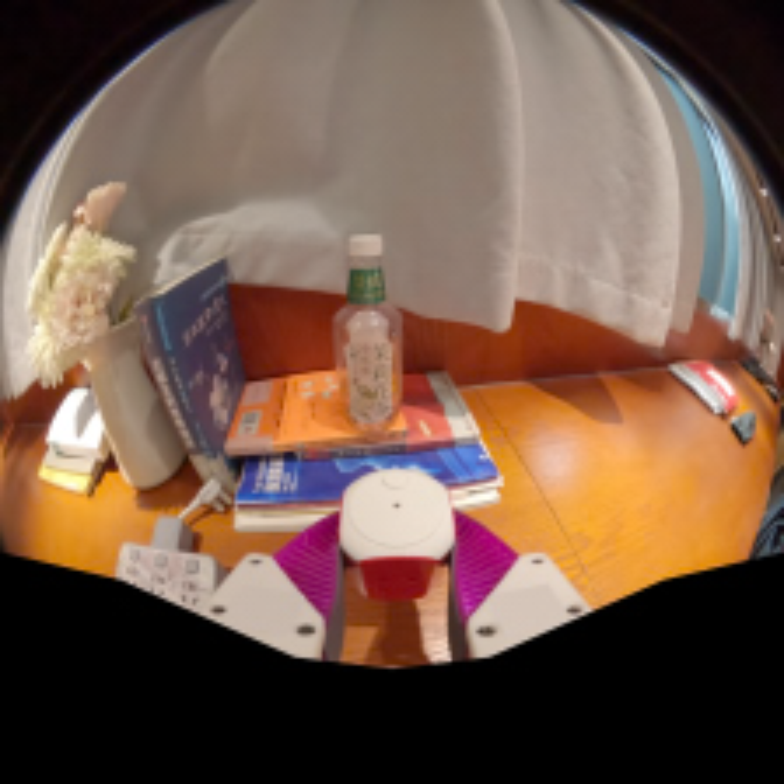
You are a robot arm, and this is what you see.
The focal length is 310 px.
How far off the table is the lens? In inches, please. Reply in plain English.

The camera is at 11.1 inches.

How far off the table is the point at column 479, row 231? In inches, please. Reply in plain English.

It's 10.4 inches up.

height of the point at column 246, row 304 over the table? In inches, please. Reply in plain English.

Its height is 6.6 inches.

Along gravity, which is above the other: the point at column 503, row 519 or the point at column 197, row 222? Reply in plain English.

It's the point at column 197, row 222.

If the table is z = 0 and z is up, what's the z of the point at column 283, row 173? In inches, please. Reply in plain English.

It's 13.6 inches up.

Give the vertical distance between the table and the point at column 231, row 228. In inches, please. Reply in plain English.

It's 11.0 inches up.

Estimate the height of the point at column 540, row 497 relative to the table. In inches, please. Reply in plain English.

It's 0.0 inches up.

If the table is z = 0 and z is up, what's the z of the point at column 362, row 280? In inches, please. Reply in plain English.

It's 8.5 inches up.

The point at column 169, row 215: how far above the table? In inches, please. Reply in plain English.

Its height is 12.8 inches.

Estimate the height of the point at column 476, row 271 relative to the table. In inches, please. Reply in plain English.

Its height is 8.8 inches.

